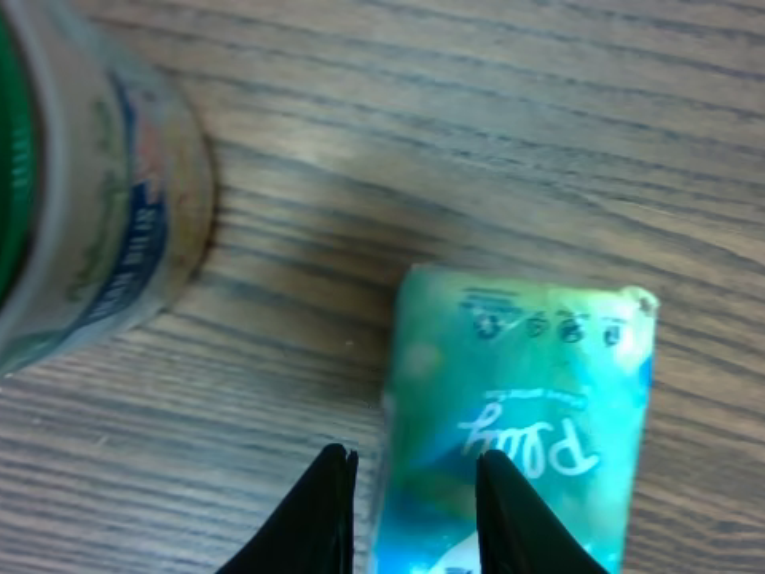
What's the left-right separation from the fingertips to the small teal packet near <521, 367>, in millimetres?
right 17 mm
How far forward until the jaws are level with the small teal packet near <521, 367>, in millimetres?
10 mm
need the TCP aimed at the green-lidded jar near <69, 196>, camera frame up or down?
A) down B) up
B
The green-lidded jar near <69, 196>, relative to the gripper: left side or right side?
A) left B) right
A
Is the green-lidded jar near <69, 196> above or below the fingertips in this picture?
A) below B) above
B
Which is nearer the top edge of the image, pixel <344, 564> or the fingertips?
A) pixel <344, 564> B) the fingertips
B
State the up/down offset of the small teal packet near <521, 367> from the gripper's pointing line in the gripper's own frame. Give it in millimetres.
up 17 mm
